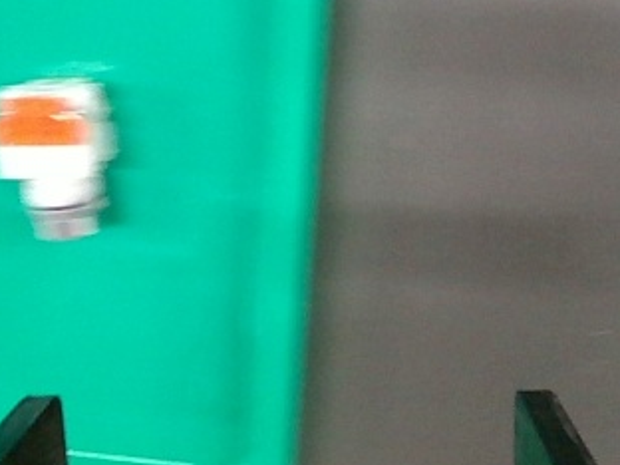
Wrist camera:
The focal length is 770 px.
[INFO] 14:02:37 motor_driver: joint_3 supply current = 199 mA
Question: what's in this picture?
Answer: A blurry wrist-camera view of a white item with an orange patch on a bright green surface, next to a plain grey-brown area.

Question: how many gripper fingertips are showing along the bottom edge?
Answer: Two gripper fingertips are showing.

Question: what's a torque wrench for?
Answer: It tightens a bolt or nut to a set torque so it isn't too loose or too tight.

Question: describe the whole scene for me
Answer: The left side is a bright green surface, possibly a tray or mat, with a small white and orange item near the left edge. The right side is a plain grey-brown surface with nothing obvious on it. Dark gripper tips poke in at the two bottom corners, and the image is fairly blurry.

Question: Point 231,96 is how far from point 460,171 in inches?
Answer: Measured in 3D, the distance from point 460,171 to point 231,96 is 4.0 in.

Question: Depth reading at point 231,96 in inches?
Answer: The depth of point 231,96 is 12.6 in.

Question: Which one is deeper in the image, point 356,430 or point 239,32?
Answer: Of point 239,32 and point 356,430, the one with the larger depth is point 356,430.

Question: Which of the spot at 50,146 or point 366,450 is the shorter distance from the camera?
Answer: Between the spot at 50,146 and point 366,450, the one that comes first in depth is the spot at 50,146.

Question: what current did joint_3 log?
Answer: It logged 199 mA.

